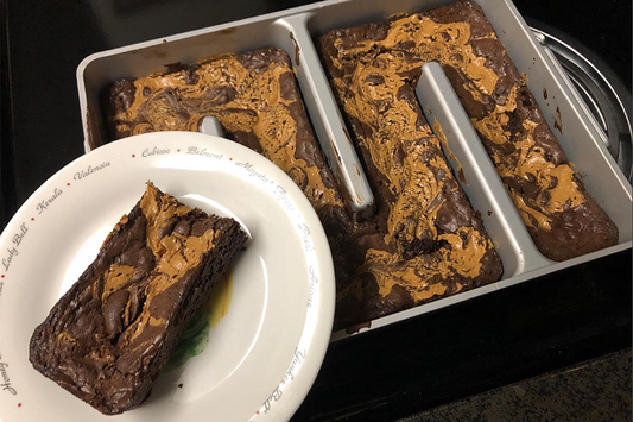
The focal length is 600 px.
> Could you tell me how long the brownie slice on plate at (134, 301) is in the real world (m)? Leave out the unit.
0.105
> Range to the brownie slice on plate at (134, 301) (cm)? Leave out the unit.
28.6
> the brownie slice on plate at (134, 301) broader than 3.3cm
Yes.
